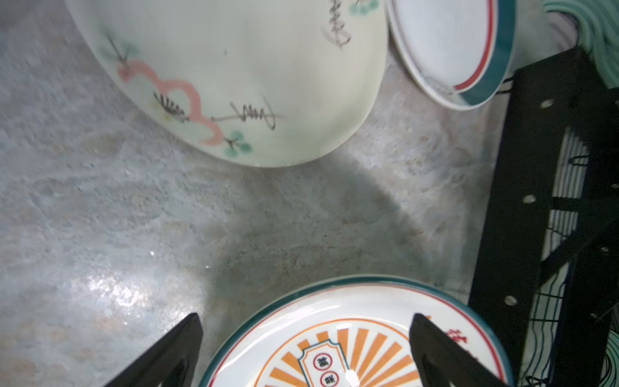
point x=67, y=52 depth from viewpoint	115 millimetres.
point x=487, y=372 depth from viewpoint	62 millimetres.
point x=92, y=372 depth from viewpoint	128 millimetres.
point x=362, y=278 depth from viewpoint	118 millimetres.
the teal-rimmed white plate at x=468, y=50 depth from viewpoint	243 millimetres.
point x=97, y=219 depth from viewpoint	124 millimetres.
